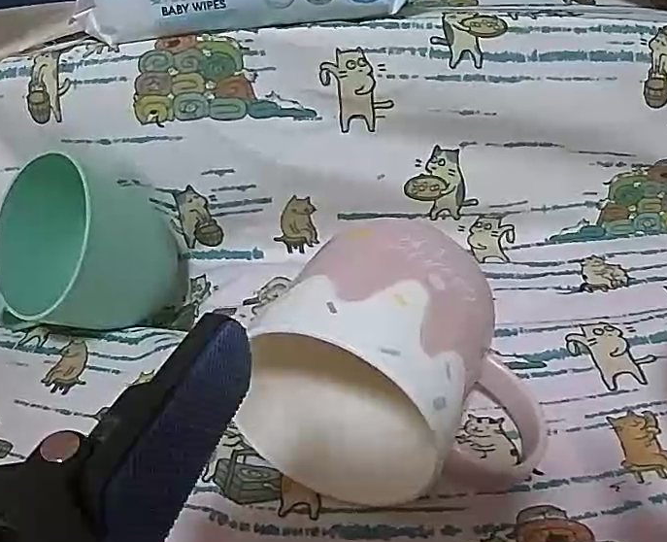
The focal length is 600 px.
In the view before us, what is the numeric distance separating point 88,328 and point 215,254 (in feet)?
0.351

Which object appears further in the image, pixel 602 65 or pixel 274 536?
pixel 602 65

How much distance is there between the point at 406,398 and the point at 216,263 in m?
0.221

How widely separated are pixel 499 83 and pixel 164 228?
0.223m

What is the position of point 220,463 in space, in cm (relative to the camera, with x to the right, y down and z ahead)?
(-5.1, 8.2, 24.2)

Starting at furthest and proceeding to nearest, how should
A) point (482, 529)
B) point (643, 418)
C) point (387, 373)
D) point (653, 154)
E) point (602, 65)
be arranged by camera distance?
1. point (653, 154)
2. point (602, 65)
3. point (643, 418)
4. point (482, 529)
5. point (387, 373)

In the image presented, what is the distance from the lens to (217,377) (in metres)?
0.110

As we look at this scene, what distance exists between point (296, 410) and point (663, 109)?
0.292m

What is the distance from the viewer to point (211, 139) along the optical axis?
349mm

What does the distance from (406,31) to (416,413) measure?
22.2 centimetres

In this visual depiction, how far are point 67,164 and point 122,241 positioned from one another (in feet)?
0.175

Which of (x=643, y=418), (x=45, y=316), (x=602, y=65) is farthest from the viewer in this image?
(x=602, y=65)

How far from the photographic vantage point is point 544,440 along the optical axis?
0.233 meters

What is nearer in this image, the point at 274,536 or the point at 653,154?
the point at 274,536

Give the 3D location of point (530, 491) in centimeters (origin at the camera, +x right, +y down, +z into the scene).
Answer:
(7.0, 8.8, 21.2)

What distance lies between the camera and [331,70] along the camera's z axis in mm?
334

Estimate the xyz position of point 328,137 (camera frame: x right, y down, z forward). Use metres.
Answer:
(-0.004, -0.079, 0.354)

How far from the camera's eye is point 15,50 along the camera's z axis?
349mm

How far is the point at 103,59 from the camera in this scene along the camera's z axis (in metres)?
0.334

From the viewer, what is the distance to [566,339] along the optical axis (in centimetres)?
28.9

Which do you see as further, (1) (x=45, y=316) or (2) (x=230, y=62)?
(2) (x=230, y=62)

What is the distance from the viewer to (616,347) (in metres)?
0.278

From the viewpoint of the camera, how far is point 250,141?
351mm
